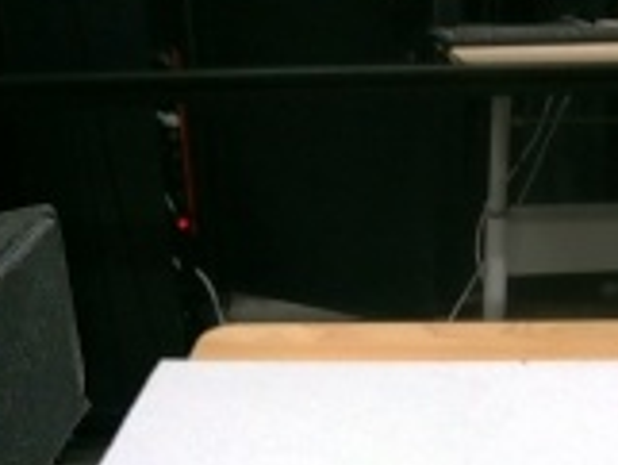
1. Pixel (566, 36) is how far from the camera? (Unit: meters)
1.49 metres, roughly.
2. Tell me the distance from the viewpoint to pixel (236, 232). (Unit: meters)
Around 2.32 metres.
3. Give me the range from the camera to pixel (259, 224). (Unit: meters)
The camera is 2.28 metres from pixel (259, 224).
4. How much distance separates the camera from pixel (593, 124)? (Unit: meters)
It's roughly 2.20 metres from the lens.
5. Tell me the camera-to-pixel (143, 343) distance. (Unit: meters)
That's 1.66 metres.
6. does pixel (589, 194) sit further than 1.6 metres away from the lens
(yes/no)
Yes.
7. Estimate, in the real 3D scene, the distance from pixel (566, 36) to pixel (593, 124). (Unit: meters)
My estimate is 0.77 metres.
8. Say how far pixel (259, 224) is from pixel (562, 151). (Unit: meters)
My estimate is 0.84 metres.
